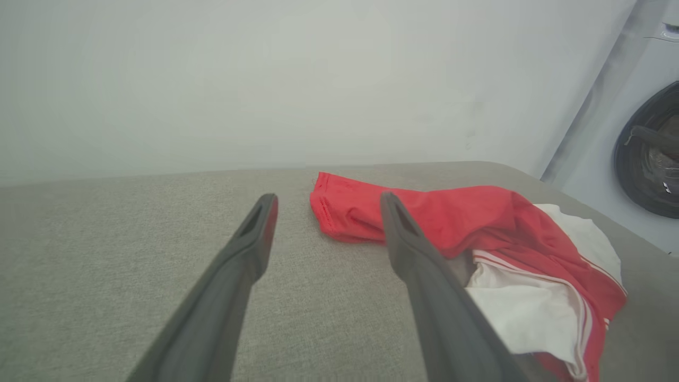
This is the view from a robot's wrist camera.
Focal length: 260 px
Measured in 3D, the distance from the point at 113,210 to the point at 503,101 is 38.0 inches.
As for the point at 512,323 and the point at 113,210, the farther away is the point at 113,210.
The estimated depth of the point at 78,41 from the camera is 15.6 inches.
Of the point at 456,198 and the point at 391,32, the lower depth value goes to the point at 456,198.
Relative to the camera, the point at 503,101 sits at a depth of 31.3 inches.
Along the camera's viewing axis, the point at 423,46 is 24.3 inches out.
